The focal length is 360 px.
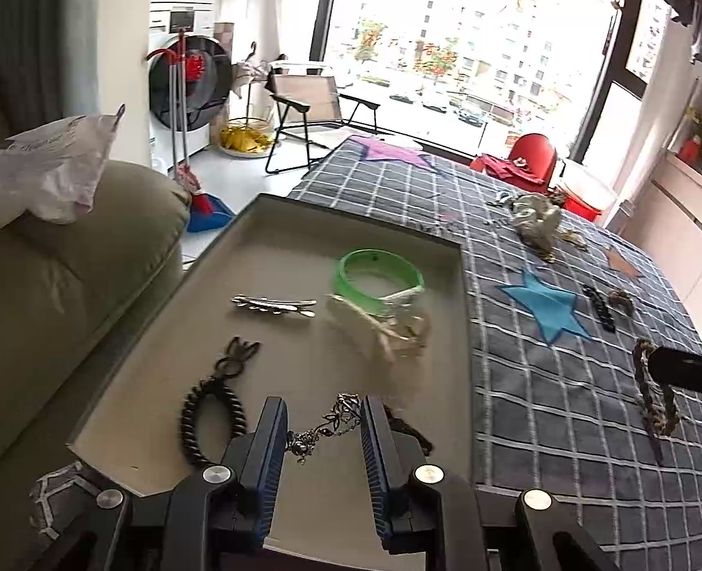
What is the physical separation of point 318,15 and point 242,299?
2.199 meters

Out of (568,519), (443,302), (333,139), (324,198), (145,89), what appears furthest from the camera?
(333,139)

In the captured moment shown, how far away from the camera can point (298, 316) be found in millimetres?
269

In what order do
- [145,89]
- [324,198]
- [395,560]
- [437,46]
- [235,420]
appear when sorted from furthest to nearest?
[437,46], [145,89], [324,198], [235,420], [395,560]

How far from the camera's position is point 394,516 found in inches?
2.65

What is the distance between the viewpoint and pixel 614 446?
22.8 cm

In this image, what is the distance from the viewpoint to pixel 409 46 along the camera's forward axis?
1.810 meters

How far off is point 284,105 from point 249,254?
4.591 ft

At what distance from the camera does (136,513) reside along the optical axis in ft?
0.192

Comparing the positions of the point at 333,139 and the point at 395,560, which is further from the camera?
the point at 333,139

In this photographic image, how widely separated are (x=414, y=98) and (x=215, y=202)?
55.79 inches

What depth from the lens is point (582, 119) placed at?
1.777 metres

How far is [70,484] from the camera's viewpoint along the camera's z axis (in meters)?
0.139

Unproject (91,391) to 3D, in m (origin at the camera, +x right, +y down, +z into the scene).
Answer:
(-0.351, 0.139, 0.378)

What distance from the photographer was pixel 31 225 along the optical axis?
15.16 inches

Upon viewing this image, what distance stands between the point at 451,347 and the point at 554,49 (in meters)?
2.330

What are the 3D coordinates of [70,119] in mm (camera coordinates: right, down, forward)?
(-523, -335, 475)

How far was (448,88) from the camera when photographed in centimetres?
192.0

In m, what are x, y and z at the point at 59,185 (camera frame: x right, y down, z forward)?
(-0.373, -0.141, 0.338)

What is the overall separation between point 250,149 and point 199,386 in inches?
78.17

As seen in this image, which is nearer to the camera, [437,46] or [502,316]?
[502,316]

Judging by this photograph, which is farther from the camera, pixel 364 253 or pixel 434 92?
pixel 434 92

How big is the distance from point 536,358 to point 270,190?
4.992ft
